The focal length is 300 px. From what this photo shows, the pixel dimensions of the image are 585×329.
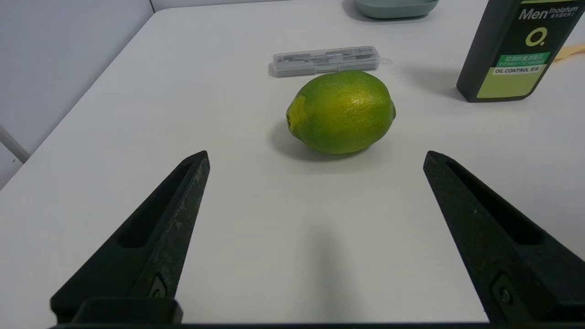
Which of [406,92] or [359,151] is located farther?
[406,92]

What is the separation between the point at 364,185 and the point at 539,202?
12.2cm

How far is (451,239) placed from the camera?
0.19 m

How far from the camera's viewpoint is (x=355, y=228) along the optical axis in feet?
0.66

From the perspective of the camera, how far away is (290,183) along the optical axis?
0.23 meters

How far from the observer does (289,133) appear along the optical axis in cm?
27.5

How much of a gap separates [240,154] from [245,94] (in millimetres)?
99

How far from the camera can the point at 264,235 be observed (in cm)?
20.1

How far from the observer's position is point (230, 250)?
194mm

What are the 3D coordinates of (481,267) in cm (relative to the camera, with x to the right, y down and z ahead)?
(5.7, 3.0, 8.7)

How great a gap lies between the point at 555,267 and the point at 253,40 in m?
0.43

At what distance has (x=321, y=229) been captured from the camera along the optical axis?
7.94 inches

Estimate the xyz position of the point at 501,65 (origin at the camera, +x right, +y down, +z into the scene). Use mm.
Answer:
(189, -91, 263)

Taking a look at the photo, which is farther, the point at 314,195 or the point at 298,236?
the point at 314,195

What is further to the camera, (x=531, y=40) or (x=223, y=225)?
(x=531, y=40)

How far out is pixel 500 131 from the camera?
0.26m

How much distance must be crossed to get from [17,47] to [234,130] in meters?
0.21

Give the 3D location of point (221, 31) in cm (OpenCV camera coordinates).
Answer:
(-11.1, -21.3, 46.3)

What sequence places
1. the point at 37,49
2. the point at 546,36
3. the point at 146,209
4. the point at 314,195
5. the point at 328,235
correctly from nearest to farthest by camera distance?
the point at 146,209, the point at 328,235, the point at 314,195, the point at 546,36, the point at 37,49

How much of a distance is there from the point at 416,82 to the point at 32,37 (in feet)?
1.30

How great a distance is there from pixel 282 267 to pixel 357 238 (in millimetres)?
53

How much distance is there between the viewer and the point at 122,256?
2.80 inches

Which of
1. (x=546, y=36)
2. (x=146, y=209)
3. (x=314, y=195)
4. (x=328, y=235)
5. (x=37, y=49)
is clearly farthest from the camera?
(x=37, y=49)
